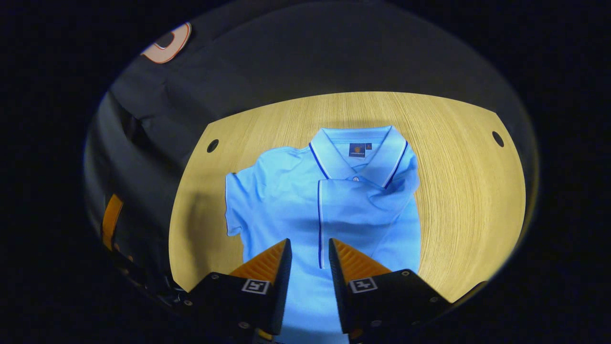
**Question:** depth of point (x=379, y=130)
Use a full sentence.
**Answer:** The distance from the camera to point (x=379, y=130) is 256 millimeters.

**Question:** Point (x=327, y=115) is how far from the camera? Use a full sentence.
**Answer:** The distance between the camera and point (x=327, y=115) comes out to 331 millimeters.

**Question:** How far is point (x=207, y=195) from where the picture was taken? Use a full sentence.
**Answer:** Point (x=207, y=195) lies at roughly 351 millimeters from the camera.

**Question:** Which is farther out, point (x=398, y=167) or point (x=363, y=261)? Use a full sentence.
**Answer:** From the camera's viewpoint, the farther of point (x=398, y=167) and point (x=363, y=261) is point (x=398, y=167).

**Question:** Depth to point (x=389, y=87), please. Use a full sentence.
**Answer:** Point (x=389, y=87) appears at a camera distance of 290 millimeters.

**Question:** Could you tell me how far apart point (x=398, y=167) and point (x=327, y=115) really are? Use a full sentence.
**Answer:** The direct distance between point (x=398, y=167) and point (x=327, y=115) works out to 210 millimeters.

